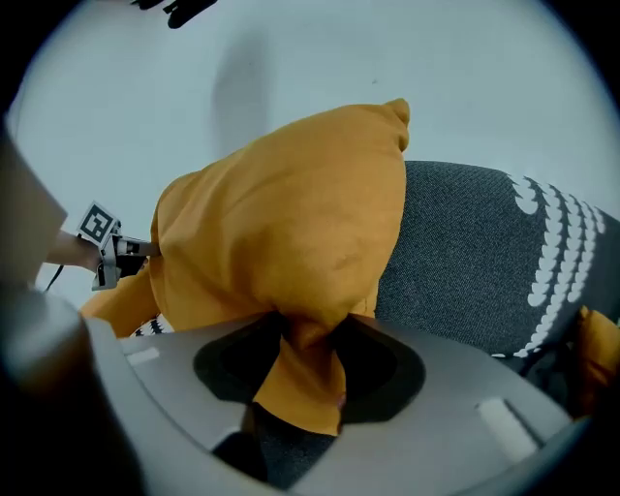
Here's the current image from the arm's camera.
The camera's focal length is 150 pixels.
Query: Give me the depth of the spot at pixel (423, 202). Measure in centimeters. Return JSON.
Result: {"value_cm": 14.1}
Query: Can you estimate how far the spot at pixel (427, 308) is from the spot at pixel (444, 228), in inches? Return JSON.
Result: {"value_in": 4.1}
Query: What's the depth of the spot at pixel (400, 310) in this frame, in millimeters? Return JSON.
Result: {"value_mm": 171}
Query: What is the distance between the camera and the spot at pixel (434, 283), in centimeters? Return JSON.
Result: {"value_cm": 14.5}
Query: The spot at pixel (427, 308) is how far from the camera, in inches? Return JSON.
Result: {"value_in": 6.0}
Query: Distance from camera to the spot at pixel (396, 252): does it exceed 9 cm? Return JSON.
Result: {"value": true}
